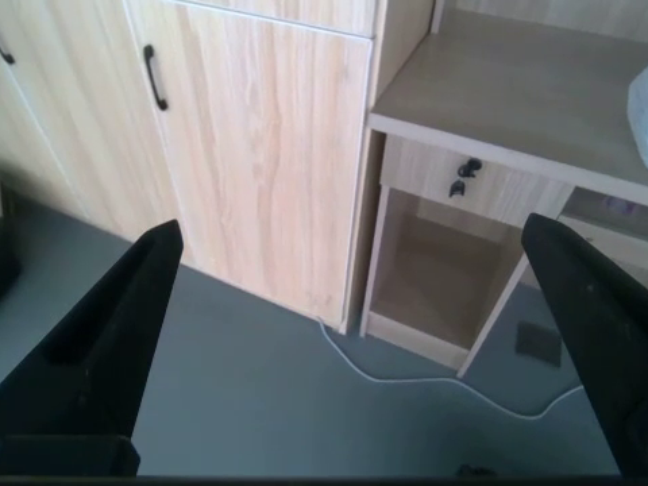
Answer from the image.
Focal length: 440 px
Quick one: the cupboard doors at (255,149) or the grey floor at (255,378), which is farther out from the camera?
The grey floor.
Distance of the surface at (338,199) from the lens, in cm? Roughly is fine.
84 centimeters.
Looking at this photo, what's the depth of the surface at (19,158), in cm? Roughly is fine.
121 centimeters.
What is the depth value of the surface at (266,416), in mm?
1041 millimeters.
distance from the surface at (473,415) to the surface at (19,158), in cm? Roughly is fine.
138 centimeters.
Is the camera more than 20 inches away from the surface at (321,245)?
Yes.
